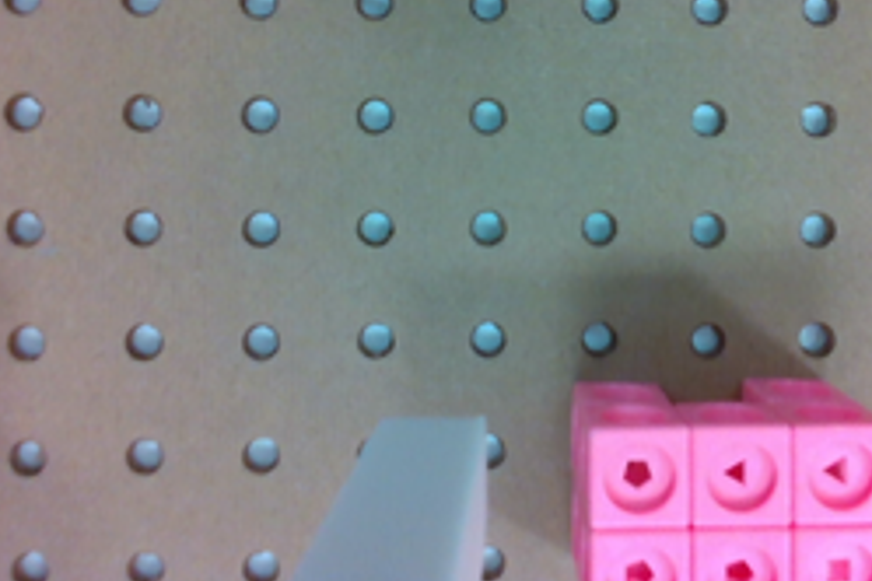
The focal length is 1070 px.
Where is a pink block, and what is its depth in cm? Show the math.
Position in the image: (740, 442)
Endpoints: (733, 404), (733, 526)
Span in the image = 526 - 404 = 122 px
Physical span ≈ 2.3 cm
Depth = focal length * physical span / span in the image = 1070 * 2.3 / 122 = 20.2 cm
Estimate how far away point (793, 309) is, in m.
0.233
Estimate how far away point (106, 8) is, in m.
0.226
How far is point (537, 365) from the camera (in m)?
0.230
